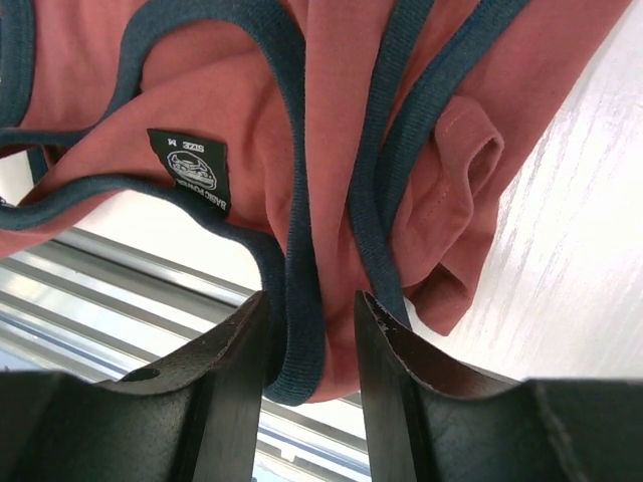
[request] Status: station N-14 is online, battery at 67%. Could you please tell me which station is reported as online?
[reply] Station N-14
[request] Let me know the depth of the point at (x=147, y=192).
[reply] 20.4 cm.
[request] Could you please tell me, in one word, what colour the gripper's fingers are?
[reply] Black
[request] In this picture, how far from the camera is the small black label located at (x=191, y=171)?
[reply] Its depth is about 19.1 cm.
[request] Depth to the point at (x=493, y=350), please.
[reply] It's 19.3 cm away.
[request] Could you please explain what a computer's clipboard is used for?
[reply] It temporarily holds copied or cut data so that it can be pasted elsewhere.
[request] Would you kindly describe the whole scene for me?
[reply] A crumpled reddish garment or cloth with dark blue-green trim lies across a white surface, with a small dark label showing on it. Metallic grey rails run beneath it on the lower left. Two gripper fingers reach in from the bottom of the view.
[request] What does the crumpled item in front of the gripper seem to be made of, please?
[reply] Soft fabric
